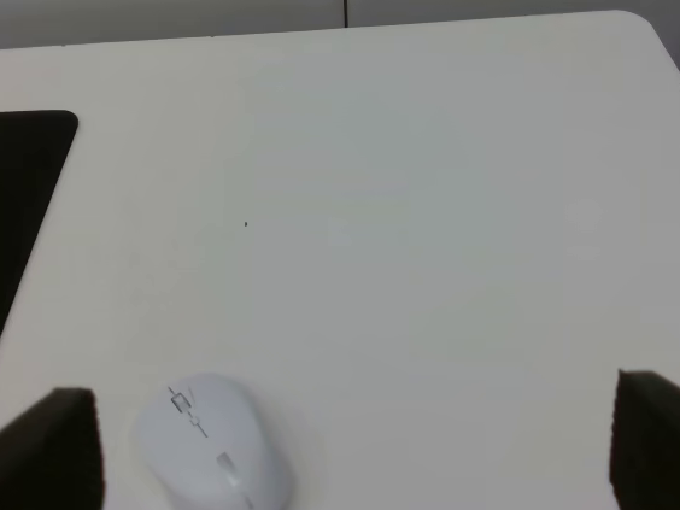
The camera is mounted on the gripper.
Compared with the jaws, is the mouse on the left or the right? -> Relative to the gripper, the mouse is on the left.
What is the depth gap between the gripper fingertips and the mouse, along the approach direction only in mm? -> The mouse lies ahead of the gripper tips, along the gripper axis, by 212 mm.
